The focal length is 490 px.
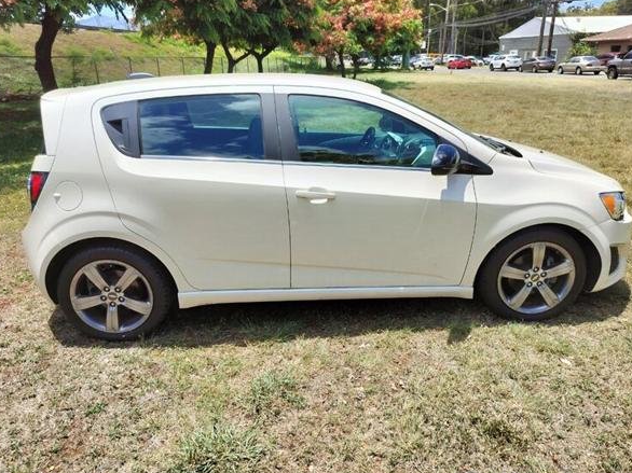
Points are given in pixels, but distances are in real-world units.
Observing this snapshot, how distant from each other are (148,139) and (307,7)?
12.8 m

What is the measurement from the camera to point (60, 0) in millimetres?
8636

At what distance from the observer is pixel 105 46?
29.0 metres

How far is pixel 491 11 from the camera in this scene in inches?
2999

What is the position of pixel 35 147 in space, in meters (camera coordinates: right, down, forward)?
(-5.59, -1.78, 9.74)

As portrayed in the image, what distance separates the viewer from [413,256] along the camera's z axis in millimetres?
3180

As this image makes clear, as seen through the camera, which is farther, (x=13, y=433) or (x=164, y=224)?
(x=164, y=224)

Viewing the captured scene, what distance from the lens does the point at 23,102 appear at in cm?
1620

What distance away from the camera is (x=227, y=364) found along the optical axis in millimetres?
3023

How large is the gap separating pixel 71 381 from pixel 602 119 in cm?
1310

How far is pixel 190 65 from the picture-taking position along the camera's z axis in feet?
90.6

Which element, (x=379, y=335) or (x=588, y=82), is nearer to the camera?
(x=379, y=335)

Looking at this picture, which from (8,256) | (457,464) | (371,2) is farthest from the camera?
(371,2)

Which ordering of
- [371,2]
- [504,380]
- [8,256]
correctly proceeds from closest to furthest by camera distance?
[504,380] → [8,256] → [371,2]

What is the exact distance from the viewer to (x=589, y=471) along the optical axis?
2.26m

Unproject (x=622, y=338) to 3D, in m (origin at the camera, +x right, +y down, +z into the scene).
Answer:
(2.03, 0.68, 3.23)

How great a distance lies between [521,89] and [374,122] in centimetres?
2047

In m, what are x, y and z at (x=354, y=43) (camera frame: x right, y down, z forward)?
(1.91, -9.64, 24.52)

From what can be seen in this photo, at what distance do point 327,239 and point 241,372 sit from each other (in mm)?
969

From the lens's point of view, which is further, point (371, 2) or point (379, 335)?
point (371, 2)

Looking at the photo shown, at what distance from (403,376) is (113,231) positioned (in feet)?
6.42

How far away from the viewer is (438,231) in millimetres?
3120

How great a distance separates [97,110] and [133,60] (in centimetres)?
2465
